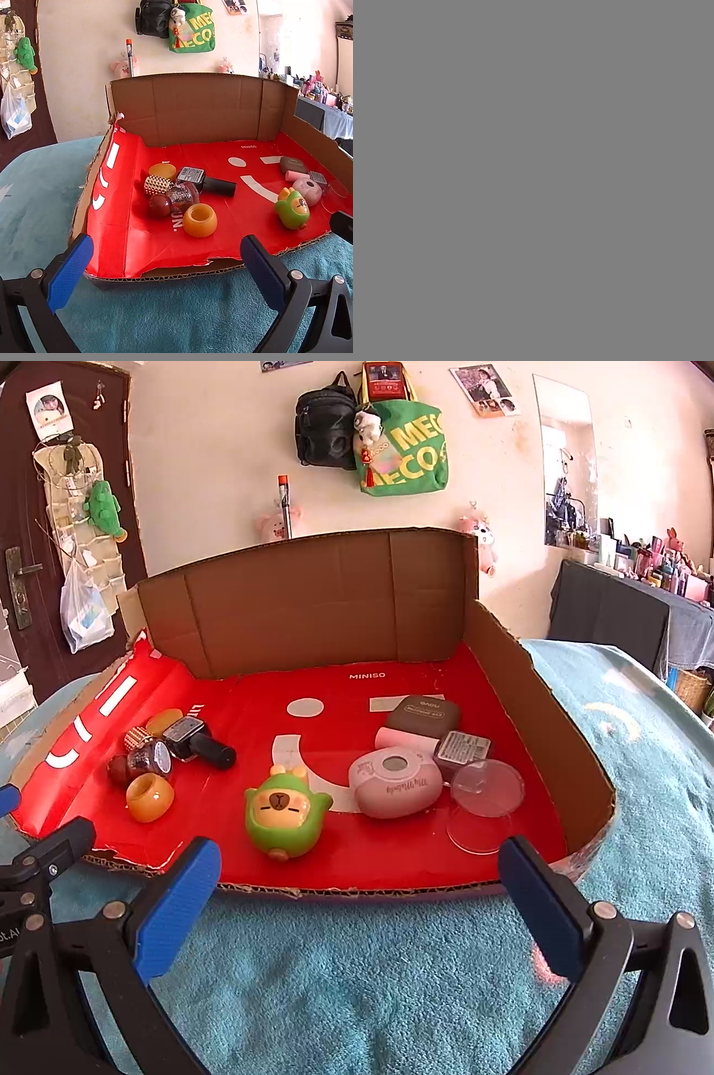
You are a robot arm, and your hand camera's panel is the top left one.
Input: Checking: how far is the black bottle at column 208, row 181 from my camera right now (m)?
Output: 0.217 m
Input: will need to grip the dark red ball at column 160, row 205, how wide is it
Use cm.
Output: 2.3 cm
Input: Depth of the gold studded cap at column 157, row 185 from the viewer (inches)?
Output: 8.2 in
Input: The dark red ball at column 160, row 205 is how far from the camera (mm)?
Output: 185 mm
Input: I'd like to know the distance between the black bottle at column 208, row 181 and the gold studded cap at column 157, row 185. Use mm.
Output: 63 mm
